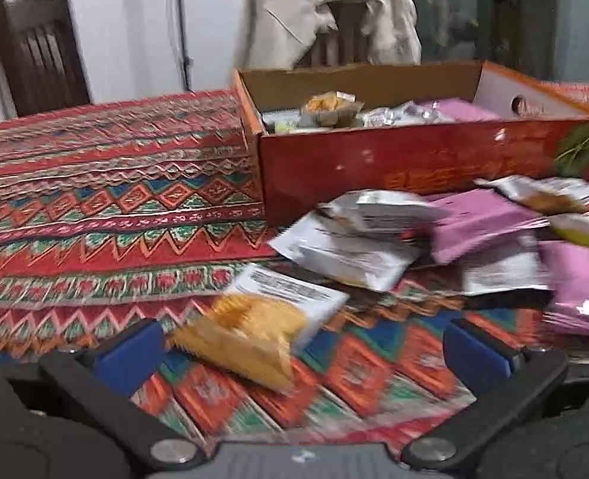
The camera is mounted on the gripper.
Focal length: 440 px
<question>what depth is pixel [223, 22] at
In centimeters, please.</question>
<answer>168.7 cm</answer>
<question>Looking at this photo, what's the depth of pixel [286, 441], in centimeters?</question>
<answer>17.4 cm</answer>
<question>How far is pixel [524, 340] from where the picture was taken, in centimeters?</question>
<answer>21.2 cm</answer>
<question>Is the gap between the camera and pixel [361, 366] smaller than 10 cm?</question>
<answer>no</answer>
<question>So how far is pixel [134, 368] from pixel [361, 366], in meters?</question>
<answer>0.125 m</answer>
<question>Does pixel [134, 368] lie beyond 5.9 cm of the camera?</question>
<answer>yes</answer>
